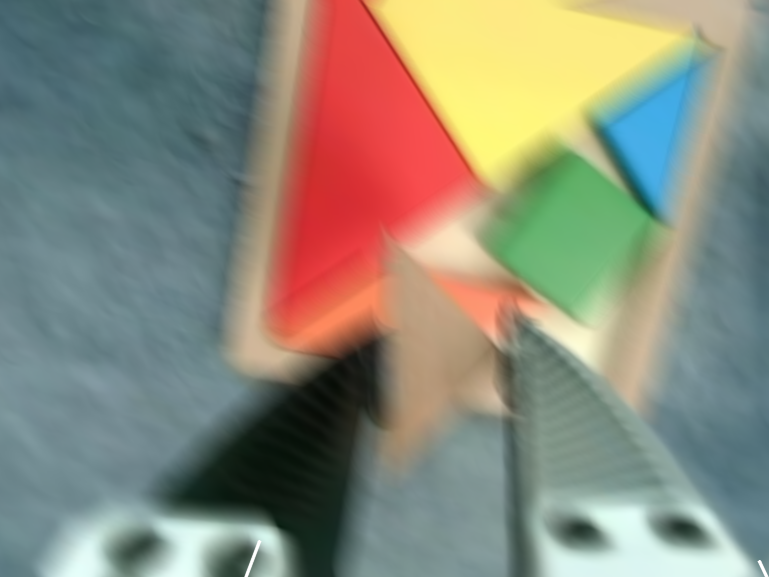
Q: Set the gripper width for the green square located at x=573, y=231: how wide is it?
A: 36 mm
